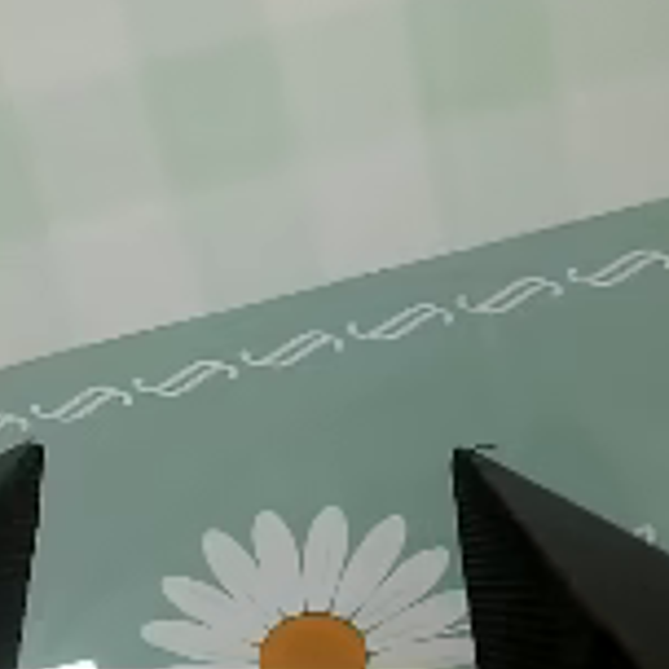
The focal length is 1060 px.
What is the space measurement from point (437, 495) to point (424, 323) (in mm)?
60

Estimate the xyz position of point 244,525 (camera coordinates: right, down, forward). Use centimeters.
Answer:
(-3.0, 6.4, 35.1)

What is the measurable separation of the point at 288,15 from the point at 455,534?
0.578 ft

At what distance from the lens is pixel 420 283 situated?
0.328 metres

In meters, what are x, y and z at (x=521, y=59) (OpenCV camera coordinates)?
(0.054, -0.080, 0.309)

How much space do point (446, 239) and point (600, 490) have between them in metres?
0.102

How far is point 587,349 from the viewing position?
1.114 feet

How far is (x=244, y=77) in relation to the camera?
11.97 inches

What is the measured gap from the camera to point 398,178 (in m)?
0.317

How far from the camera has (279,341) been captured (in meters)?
0.331

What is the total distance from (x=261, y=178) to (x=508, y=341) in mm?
93

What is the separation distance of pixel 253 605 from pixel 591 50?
0.684ft

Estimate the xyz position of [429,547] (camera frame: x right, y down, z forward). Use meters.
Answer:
(0.032, 0.072, 0.358)

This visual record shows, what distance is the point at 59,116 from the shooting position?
0.995ft

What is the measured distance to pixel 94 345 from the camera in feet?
1.073

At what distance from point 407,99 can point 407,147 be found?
0.046 ft

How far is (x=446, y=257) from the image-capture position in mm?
326

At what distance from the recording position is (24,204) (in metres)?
0.311
